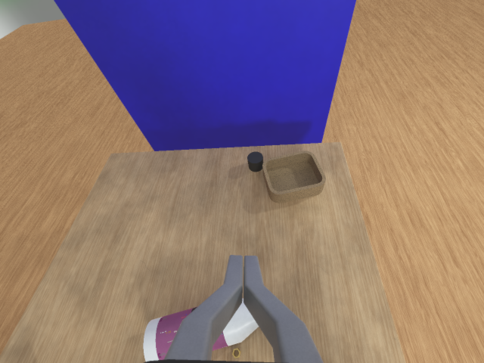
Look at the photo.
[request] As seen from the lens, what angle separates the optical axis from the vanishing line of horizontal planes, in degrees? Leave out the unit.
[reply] 54
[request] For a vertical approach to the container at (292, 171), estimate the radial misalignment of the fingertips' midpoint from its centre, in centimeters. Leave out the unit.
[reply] 22
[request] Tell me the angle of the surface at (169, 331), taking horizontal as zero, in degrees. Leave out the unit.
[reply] 10
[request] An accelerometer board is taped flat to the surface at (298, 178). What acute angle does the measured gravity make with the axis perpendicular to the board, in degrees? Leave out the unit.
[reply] 0
